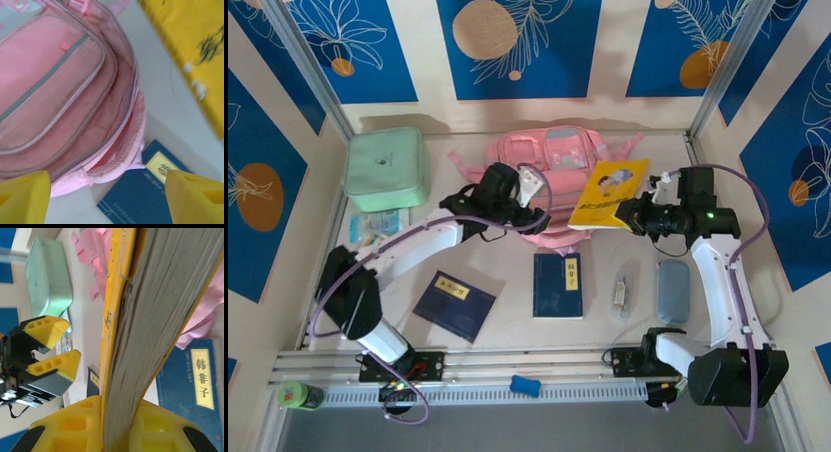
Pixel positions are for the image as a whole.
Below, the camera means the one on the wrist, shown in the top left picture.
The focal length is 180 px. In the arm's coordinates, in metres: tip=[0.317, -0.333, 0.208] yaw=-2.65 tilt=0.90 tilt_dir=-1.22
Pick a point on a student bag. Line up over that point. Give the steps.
Student bag: at (39, 93)
Going straight down, the gripper lands at: (85, 192)
Gap right in the image ~ -0.068 m
Gap up in the image ~ 0.116 m
Image right, in the arm's axes = (cos(yaw), sin(yaw)) = (cos(-2.65), sin(-2.65)) = (-0.882, -0.472)
Image up, in the arm's axes = (-sin(yaw), cos(yaw)) = (0.472, -0.882)
Move = gap right * image right + gap up * image up = -0.068 * (-0.882, -0.472) + 0.116 * (0.472, -0.882) = (0.115, -0.070) m
Target = tip + move = (0.317, -0.333) + (0.115, -0.070) = (0.432, -0.403) m
Length of the move = sqrt(0.115**2 + (-0.070)**2) = 0.135 m
Lined up before moving (within 0.02 m)? 0.135 >= 0.02, so no
